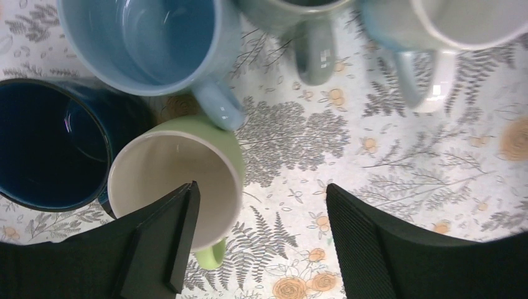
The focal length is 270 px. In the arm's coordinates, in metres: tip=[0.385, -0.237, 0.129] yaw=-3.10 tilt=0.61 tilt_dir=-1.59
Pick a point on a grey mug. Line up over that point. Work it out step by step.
Grey mug: at (297, 18)
Spot straight below the gripper: (257, 140)
Offset right in the image ≈ 0.023 m
Offset up in the image ≈ 0.092 m
Image right, in the arm's axes = (cos(yaw), sin(yaw)) = (cos(-3.10), sin(-3.10)) = (-0.999, -0.042)
Image up, in the arm's axes = (-sin(yaw), cos(yaw)) = (0.042, -0.999)
Move = offset right × image right + offset up × image up = 0.023 × (-0.999, -0.042) + 0.092 × (0.042, -0.999) = (-0.019, -0.093) m
Target = tip + move = (0.385, -0.237) + (-0.019, -0.093) = (0.366, -0.330) m
Distance to move = √((-0.019)² + (-0.093)²) = 0.095 m
Lined up already (within 0.02 m)? 0.095 ≥ 0.02, so no
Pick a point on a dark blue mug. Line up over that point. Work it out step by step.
Dark blue mug: at (70, 119)
Spot straight below the gripper: (257, 140)
Offset right in the image ≈ -0.168 m
Offset up in the image ≈ 0.021 m
Image right, in the arm's axes = (cos(yaw), sin(yaw)) = (cos(-3.10), sin(-3.10)) = (-0.999, -0.042)
Image up, in the arm's axes = (-sin(yaw), cos(yaw)) = (0.042, -0.999)
Move = offset right × image right + offset up × image up = -0.168 × (-0.999, -0.042) + 0.021 × (0.042, -0.999) = (0.169, -0.014) m
Target = tip + move = (0.385, -0.237) + (0.169, -0.014) = (0.554, -0.251) m
Distance to move = √(0.169² + (-0.014)²) = 0.170 m
Lined up already (within 0.02 m)? 0.170 ≥ 0.02, so no
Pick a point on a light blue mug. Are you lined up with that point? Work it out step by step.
Light blue mug: at (156, 46)
Spot straight below the gripper: (257, 140)
Offset right in the image ≈ -0.086 m
Offset up in the image ≈ 0.084 m
Image right, in the arm's axes = (cos(yaw), sin(yaw)) = (cos(-3.10), sin(-3.10)) = (-0.999, -0.042)
Image up, in the arm's axes = (-sin(yaw), cos(yaw)) = (0.042, -0.999)
Move = offset right × image right + offset up × image up = -0.086 × (-0.999, -0.042) + 0.084 × (0.042, -0.999) = (0.089, -0.080) m
Target = tip + move = (0.385, -0.237) + (0.089, -0.080) = (0.474, -0.317) m
Distance to move = √(0.089² + (-0.080)²) = 0.120 m
Lined up (within 0.02 m)? 0.120 ≥ 0.02, so no
